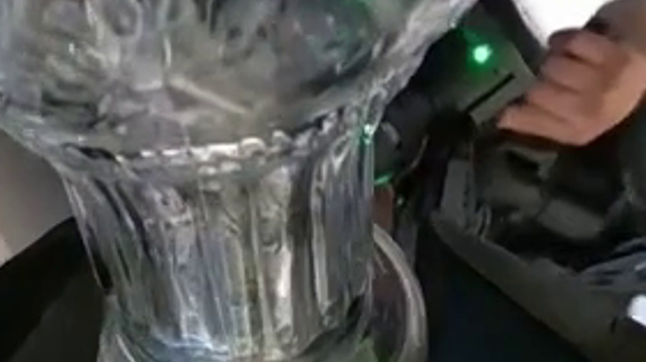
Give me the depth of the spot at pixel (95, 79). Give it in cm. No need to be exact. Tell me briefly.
It's 7 cm away.
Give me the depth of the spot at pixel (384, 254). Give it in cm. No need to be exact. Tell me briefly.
It's 10 cm away.
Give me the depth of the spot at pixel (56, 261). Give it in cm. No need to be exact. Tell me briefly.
It's 9 cm away.
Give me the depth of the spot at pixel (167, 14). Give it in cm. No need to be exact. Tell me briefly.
It's 6 cm away.
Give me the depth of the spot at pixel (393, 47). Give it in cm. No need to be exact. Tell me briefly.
It's 7 cm away.
